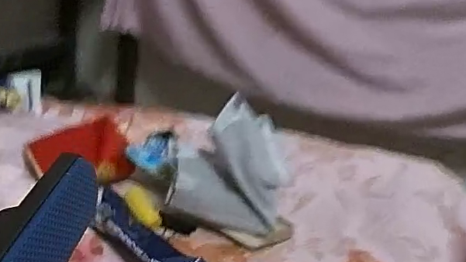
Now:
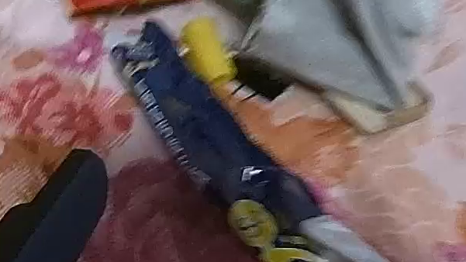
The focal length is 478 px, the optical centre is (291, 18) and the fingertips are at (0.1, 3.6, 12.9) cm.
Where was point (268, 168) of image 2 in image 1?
[195, 259]
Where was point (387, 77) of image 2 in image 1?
[260, 214]
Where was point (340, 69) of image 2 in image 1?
[228, 211]
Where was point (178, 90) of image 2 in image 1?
[131, 226]
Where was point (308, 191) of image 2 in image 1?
out of view
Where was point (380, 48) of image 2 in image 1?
[252, 196]
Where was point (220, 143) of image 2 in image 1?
[164, 249]
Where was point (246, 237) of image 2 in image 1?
out of view
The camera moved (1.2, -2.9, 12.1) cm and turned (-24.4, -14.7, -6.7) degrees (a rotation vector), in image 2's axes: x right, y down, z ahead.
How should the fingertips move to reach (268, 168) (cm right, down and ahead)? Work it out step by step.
Match in image 1: (195, 259)
Lens distortion: too large to triangulate
Depth by eye ≈ 14.5 cm
Right of the camera = (x − centre x) × depth ÷ focal length = (268 − 291) × 14.5 ÷ 478 = -0.7 cm
Down from the camera = (y − centre y) × depth ÷ focal length = (168 − 18) × 14.5 ÷ 478 = 4.6 cm
Offset = (right, down, depth) − fingertips = (-0.7, 4.6, 14.5) − (0.1, 3.6, 12.9) = (-0.8, 1.0, 1.6) cm
Would the fingertips close on that exact spot? maybe
